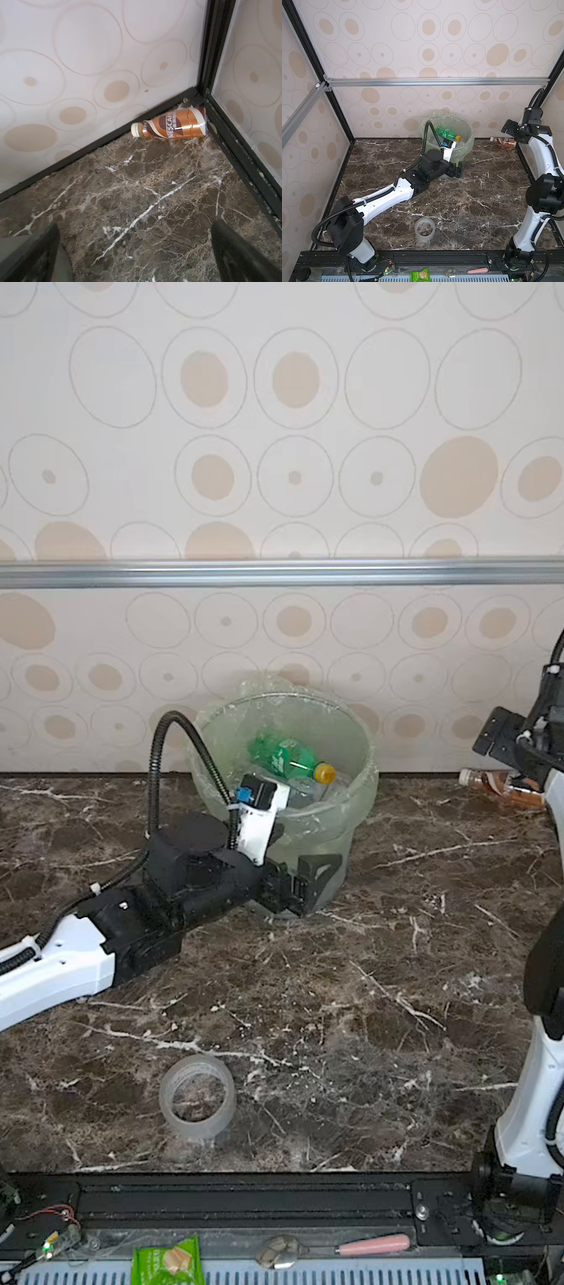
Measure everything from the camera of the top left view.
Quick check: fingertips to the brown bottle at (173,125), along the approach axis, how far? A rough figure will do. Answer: Close to 9in.
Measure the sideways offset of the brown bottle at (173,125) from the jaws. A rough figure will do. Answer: It's 3in right.
